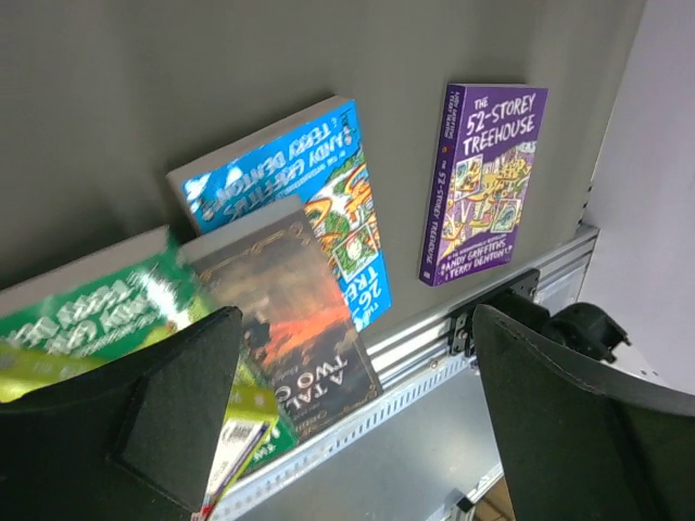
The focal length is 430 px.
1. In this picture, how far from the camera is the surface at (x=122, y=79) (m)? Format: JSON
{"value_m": 0.212}
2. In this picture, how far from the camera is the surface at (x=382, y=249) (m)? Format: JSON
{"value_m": 0.398}
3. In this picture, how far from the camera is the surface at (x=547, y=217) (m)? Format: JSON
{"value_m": 0.599}
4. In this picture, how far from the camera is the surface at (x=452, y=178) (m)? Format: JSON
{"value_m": 0.389}
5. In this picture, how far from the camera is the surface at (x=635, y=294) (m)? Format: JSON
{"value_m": 0.742}
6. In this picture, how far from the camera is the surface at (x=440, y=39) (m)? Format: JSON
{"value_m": 0.338}
